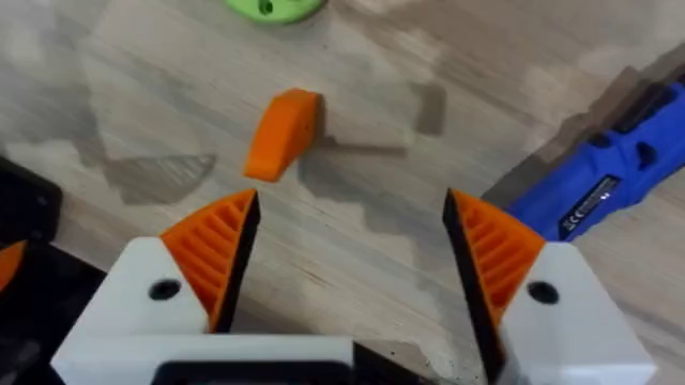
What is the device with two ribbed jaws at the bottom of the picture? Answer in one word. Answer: Gripper
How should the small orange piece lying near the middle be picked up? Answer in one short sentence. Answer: Grip it gently across its narrow sides and lift it straight up.
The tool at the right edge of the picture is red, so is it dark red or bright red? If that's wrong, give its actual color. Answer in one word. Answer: Blue
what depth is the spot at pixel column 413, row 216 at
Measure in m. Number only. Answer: 0.320
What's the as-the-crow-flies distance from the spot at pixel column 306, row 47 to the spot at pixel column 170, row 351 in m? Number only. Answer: 0.235
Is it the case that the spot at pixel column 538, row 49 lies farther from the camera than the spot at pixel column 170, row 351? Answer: Yes
